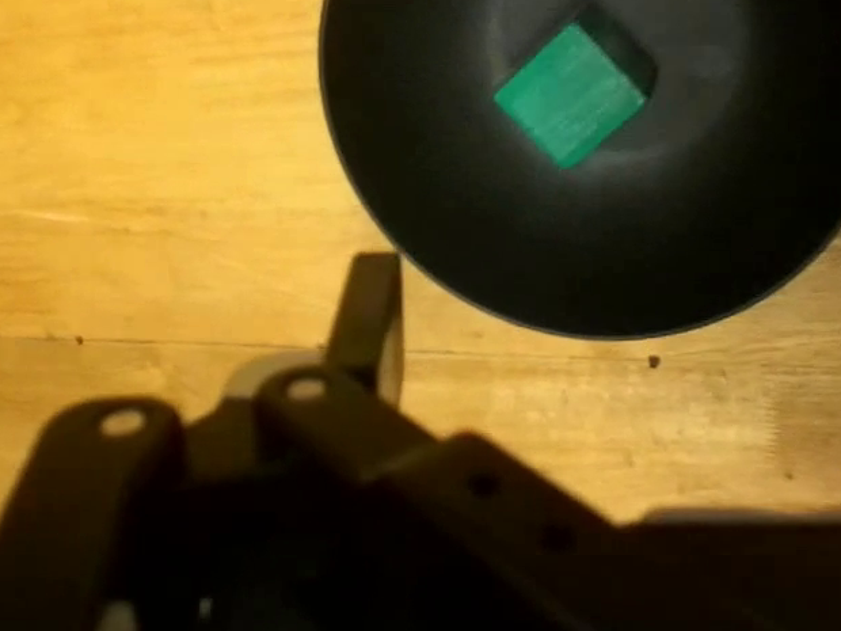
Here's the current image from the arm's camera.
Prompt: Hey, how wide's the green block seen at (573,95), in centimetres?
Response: 4.9

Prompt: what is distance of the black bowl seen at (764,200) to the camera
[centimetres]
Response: 33.9

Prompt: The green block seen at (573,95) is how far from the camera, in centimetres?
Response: 34.3

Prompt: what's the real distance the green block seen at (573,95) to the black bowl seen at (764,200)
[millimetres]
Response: 74

